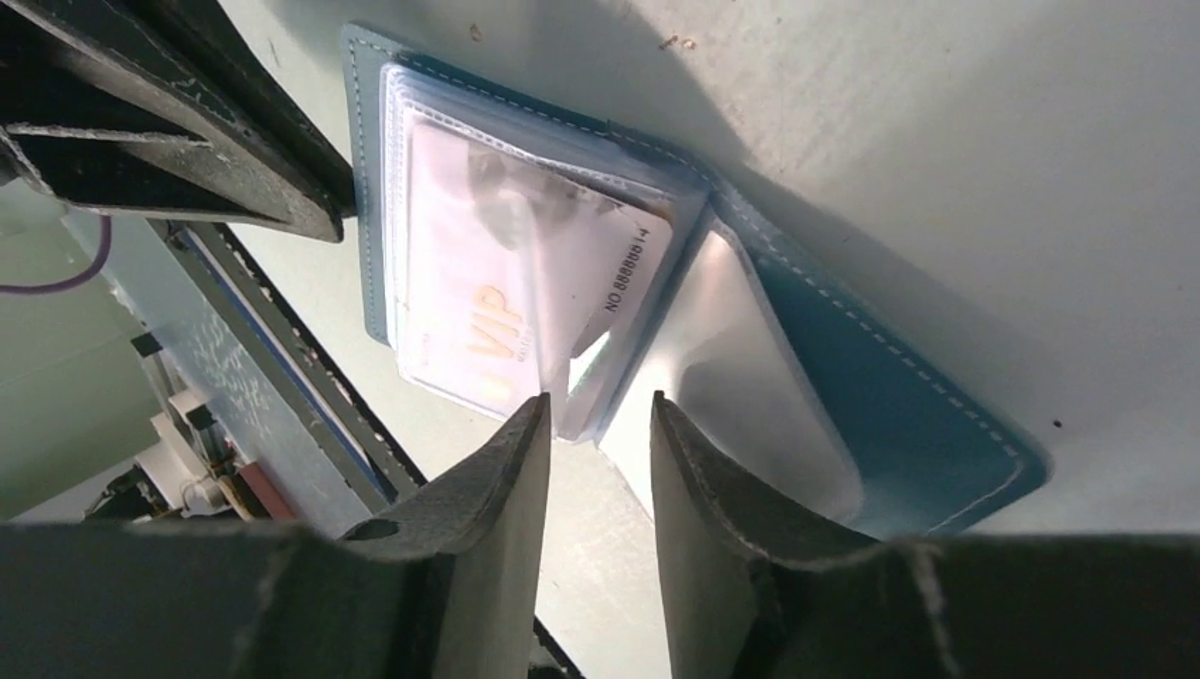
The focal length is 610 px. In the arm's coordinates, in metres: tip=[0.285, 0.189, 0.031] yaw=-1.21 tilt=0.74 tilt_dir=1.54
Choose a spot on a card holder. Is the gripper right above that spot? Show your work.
Card holder: at (906, 463)
Spot straight below the gripper: (635, 379)
Error right in the image ≈ 0.064 m
Error up in the image ≈ 0.008 m, after correcting for the viewing angle (in raw pixels, the point is below the landing spot)
Image right, in the arm's axes = (cos(yaw), sin(yaw)) = (cos(-1.21), sin(-1.21)) = (0.353, -0.936)
Image up, in the arm's axes = (-sin(yaw), cos(yaw)) = (0.936, 0.353)
Move = error right * image right + error up * image up = 0.064 * (0.353, -0.936) + 0.008 * (0.936, 0.353) = (0.030, -0.057) m
Goal = tip + move = (0.285, 0.189) + (0.030, -0.057) = (0.315, 0.132) m
Distance to move = sqrt(0.030^2 + (-0.057)^2) = 0.064 m
Lined up (within 0.02 m)? 0.064 >= 0.02, so no
